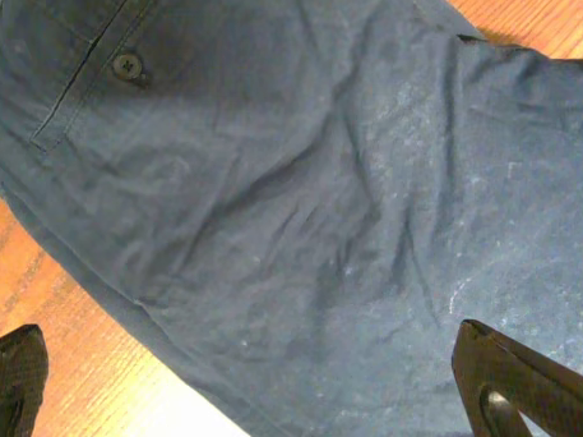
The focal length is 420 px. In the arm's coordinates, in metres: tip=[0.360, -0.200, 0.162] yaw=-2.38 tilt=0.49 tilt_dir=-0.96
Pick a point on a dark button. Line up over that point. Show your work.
Dark button: at (126, 61)
Spot straight below the gripper: (226, 278)
Error right in the image ≈ -0.057 m
Error up in the image ≈ 0.124 m
Image right, in the arm's axes = (cos(yaw), sin(yaw)) = (cos(-2.38), sin(-2.38)) = (-0.724, -0.690)
Image up, in the arm's axes = (-sin(yaw), cos(yaw)) = (0.690, -0.724)
Move = error right × image right + error up × image up = -0.057 × (-0.724, -0.690) + 0.124 × (0.690, -0.724) = (0.127, -0.050) m
New position = tip + move = (0.360, -0.200) + (0.127, -0.050) = (0.487, -0.250) m
Length of the move = √(0.127² + (-0.050)²) = 0.136 m
Lined up before moving (within 0.02 m)? 0.136 ≥ 0.02, so no
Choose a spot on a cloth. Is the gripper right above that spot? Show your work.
Cloth: at (317, 179)
Spot straight below the gripper: (226, 278)
Error right in the image ≈ 0.054 m
Error up in the image ≈ 0.059 m
Image right, in the arm's axes = (cos(yaw), sin(yaw)) = (cos(-2.38), sin(-2.38)) = (-0.724, -0.690)
Image up, in the arm's axes = (-sin(yaw), cos(yaw)) = (0.690, -0.724)
Move = error right × image right + error up × image up = 0.054 × (-0.724, -0.690) + 0.059 × (0.690, -0.724) = (0.002, -0.080) m
New position = tip + move = (0.360, -0.200) + (0.002, -0.080) = (0.362, -0.280) m
Length of the move = √(0.002² + (-0.080)²) = 0.080 m
Lined up (within 0.02 m)? 0.080 ≥ 0.02, so no
